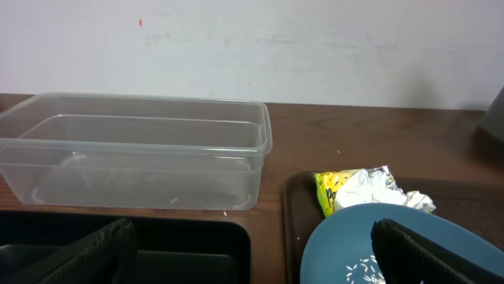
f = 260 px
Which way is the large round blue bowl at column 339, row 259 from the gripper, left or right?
right
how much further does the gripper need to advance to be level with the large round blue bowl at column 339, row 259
0.106 m
